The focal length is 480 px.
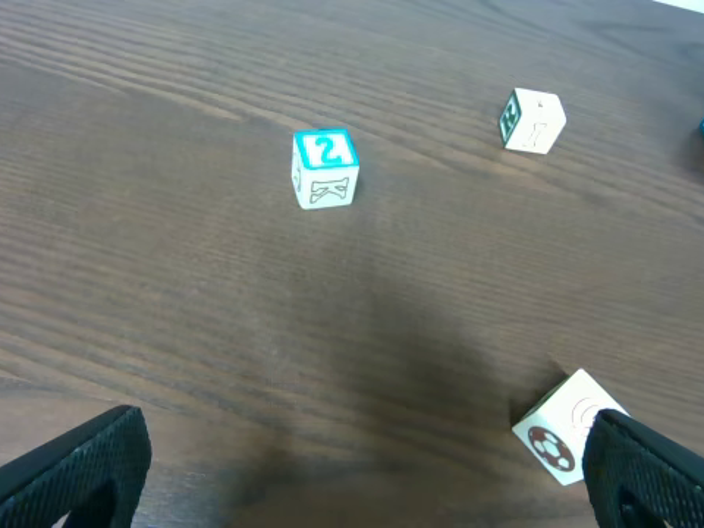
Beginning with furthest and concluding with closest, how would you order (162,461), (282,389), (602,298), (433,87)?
(433,87), (602,298), (282,389), (162,461)

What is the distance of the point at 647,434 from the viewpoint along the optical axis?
3.09 inches

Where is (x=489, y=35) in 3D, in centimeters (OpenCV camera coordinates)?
(11.8, -19.7, 40.7)

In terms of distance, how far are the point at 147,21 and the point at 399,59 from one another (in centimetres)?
18.6

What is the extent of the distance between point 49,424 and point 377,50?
12.66 inches

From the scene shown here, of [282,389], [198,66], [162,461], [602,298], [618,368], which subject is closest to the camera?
[162,461]

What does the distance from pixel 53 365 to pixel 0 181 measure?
11.3cm

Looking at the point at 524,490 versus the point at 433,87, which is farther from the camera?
the point at 433,87

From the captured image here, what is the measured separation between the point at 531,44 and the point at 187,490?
421 millimetres

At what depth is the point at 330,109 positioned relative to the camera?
31.7 centimetres

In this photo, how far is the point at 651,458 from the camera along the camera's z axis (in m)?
0.07

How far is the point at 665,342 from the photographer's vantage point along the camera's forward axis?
248 millimetres

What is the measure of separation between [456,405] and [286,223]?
126 mm

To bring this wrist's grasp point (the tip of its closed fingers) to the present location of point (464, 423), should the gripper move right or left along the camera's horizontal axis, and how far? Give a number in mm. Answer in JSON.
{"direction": "right", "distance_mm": 48}

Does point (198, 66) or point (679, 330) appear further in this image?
point (198, 66)

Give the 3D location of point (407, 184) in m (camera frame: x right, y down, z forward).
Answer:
(0.033, -0.048, 0.287)

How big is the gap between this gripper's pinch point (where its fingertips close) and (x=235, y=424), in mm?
114

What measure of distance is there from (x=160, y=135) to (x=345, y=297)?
0.15 m

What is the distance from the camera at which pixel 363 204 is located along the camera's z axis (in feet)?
0.89

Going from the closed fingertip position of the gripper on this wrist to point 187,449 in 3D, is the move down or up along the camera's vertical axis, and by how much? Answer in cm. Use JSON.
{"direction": "down", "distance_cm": 3.8}

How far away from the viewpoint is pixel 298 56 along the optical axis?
347mm

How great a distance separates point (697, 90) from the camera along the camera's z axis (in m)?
0.41

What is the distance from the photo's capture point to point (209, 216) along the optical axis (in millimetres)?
252

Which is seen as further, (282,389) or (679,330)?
(679,330)

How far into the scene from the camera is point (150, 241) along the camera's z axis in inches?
9.37

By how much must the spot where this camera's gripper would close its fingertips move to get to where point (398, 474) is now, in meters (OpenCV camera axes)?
(0.017, 0.051, 0.096)

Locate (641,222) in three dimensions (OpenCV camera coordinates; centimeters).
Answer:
(18.5, -2.7, 29.8)
